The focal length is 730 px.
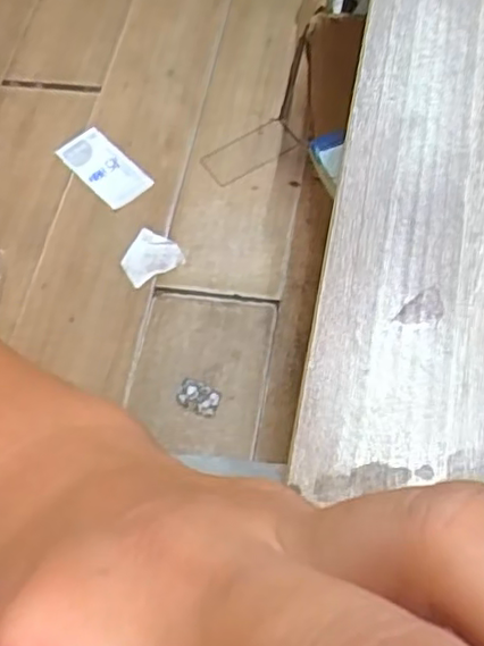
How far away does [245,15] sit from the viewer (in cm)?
127.7

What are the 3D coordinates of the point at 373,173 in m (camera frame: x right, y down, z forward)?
(0.042, -0.048, 0.232)

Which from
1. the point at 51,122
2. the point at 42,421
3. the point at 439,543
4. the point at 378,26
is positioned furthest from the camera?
the point at 51,122

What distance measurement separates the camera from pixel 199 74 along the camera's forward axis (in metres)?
1.26

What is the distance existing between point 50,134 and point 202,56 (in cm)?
31.2

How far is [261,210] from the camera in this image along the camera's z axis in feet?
3.65

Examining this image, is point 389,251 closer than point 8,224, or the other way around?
point 389,251

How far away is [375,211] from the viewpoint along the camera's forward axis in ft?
0.74

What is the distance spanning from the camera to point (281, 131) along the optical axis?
3.794 ft

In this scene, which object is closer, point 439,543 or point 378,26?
point 439,543

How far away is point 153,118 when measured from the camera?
1236 millimetres

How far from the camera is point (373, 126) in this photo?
0.24 meters

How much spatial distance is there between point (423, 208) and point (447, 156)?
0.02 meters

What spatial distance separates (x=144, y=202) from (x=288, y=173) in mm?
231

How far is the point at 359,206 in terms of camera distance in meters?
0.23

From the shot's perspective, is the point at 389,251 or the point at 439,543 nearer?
the point at 439,543

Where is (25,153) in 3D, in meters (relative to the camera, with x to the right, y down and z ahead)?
(-0.361, -0.283, 1.233)

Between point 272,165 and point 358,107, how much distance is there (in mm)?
916

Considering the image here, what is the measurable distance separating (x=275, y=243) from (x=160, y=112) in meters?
0.34

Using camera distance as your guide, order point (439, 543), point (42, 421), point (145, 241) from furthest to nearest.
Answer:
1. point (145, 241)
2. point (42, 421)
3. point (439, 543)

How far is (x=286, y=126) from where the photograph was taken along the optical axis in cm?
111.5

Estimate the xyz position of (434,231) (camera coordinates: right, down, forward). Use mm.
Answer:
(59, -28, 221)

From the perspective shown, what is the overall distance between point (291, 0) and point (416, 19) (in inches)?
41.06
